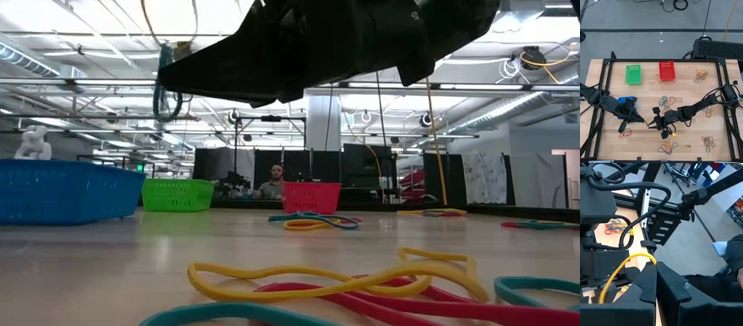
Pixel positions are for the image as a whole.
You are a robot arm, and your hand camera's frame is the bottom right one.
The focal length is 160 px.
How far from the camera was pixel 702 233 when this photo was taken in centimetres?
251.8

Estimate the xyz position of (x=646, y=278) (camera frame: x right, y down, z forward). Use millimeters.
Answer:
(-7, 16, 79)

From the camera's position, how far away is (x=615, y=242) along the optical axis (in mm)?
519

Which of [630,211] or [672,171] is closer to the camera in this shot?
[630,211]

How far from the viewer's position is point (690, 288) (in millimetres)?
71

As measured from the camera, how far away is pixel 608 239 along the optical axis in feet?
1.676

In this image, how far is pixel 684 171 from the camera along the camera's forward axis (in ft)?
11.822

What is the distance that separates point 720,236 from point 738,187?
1.281 m

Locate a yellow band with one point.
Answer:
(619, 269)

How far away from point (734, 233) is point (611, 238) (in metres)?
2.856

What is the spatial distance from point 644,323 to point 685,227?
2.401 metres

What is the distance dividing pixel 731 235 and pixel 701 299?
3.059m

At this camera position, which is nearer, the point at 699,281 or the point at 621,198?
the point at 621,198

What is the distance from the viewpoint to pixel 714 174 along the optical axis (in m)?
3.957

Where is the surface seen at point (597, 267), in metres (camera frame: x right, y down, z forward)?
(-0.077, 0.028, 0.189)

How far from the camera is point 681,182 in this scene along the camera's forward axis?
3.578 m

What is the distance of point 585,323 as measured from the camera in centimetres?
3.3

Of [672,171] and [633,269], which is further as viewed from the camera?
[672,171]
